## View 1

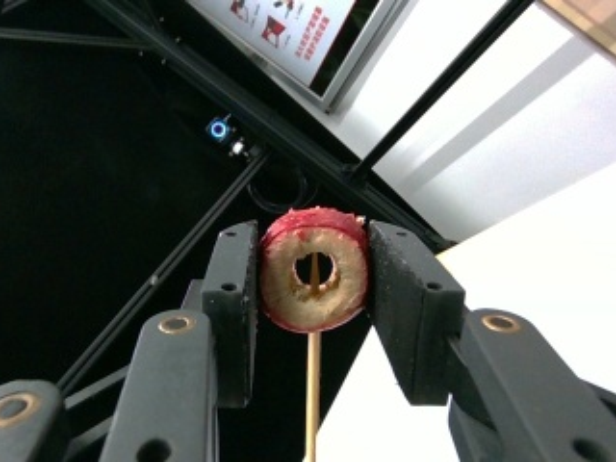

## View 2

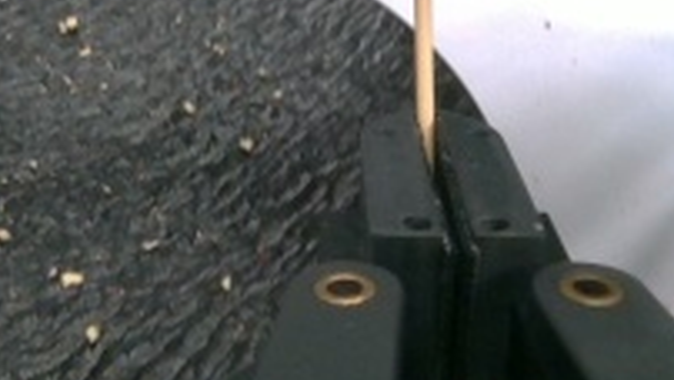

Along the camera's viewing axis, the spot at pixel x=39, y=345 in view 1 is 1.11m out.
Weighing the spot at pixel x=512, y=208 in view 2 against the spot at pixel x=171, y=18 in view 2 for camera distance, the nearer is the spot at pixel x=512, y=208 in view 2.
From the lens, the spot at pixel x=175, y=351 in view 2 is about 0.16m away.
